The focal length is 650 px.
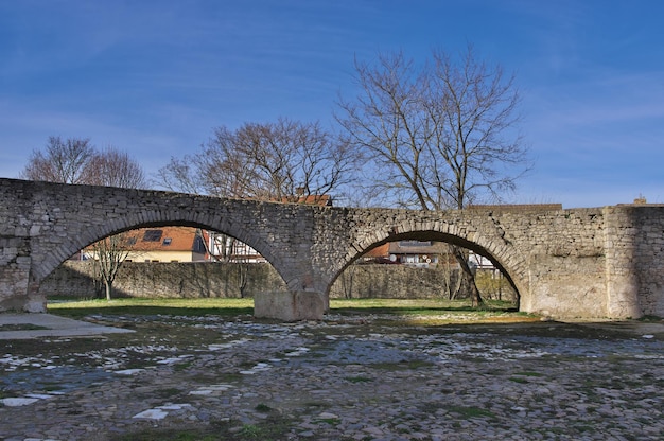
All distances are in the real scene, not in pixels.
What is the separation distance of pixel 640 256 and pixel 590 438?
15270 millimetres

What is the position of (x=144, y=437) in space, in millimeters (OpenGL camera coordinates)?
(-1100, -1274, -3824)

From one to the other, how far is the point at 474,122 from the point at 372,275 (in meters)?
13.6

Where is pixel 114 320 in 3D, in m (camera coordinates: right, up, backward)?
(-4.39, -2.02, -13.11)

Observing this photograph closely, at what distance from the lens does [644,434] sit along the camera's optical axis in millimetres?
4168

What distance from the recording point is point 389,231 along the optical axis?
18.4m

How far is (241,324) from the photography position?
42.4 ft

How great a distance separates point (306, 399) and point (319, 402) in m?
0.16

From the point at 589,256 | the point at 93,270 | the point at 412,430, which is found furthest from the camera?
the point at 93,270

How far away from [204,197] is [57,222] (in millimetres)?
3579

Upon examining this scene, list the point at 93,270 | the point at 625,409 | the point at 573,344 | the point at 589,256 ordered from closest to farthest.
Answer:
the point at 625,409, the point at 573,344, the point at 589,256, the point at 93,270

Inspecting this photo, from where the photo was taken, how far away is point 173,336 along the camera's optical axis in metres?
9.88

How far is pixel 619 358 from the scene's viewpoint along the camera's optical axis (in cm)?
808

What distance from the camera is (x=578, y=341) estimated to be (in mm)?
10328

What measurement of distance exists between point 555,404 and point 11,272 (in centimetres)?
1311

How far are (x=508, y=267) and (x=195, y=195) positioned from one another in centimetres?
886

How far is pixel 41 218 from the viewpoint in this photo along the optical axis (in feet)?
49.5

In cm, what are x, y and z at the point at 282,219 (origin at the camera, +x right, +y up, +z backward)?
(-134, 1, -1775)

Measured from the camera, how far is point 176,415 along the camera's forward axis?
4.38 metres

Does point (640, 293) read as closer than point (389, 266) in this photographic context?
Yes

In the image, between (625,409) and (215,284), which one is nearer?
(625,409)

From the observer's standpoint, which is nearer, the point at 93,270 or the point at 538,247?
the point at 538,247

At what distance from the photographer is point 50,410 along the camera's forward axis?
4398 millimetres
